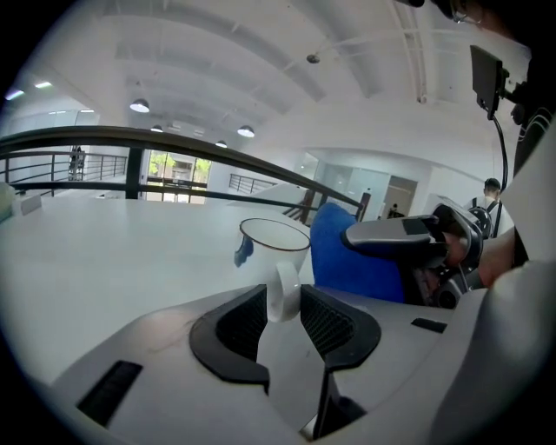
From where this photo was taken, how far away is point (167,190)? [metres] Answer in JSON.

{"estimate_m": 0.487}

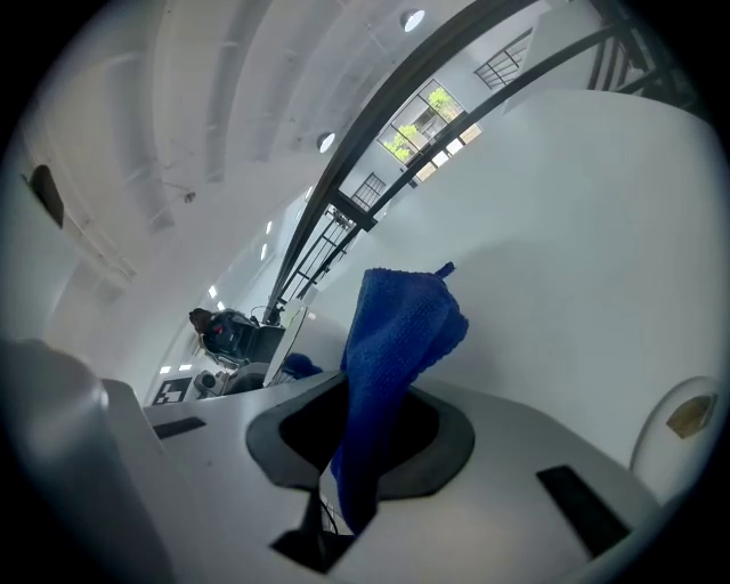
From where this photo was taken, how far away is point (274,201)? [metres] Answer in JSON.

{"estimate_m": 4.180}

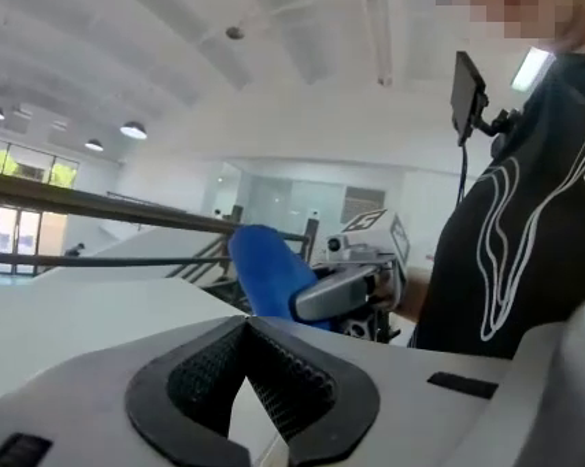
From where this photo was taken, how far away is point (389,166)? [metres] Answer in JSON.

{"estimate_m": 2.966}

